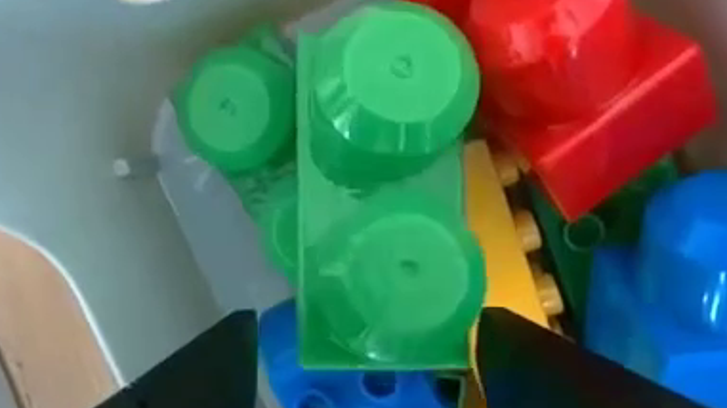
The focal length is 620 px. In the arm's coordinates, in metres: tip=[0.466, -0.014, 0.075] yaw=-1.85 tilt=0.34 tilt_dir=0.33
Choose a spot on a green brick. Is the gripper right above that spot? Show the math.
Green brick: pixel (390, 206)
Spot straight below the gripper: (366, 333)
Error right in the image ≈ 0.005 m
Error up in the image ≈ 0.023 m
Image right, in the arm's axes = (cos(yaw), sin(yaw)) = (cos(-1.85), sin(-1.85)) = (-0.276, -0.961)
Image up, in the arm's axes = (-sin(yaw), cos(yaw)) = (0.961, -0.276)
Move = error right × image right + error up × image up = 0.005 × (-0.276, -0.961) + 0.023 × (0.961, -0.276) = (0.021, -0.011) m
New position = tip + move = (0.466, -0.014) + (0.021, -0.011) = (0.487, -0.025) m
Distance to move = √(0.021² + (-0.011)²) = 0.024 m
Lined up (within 0.02 m)? 0.024 ≥ 0.02, so no
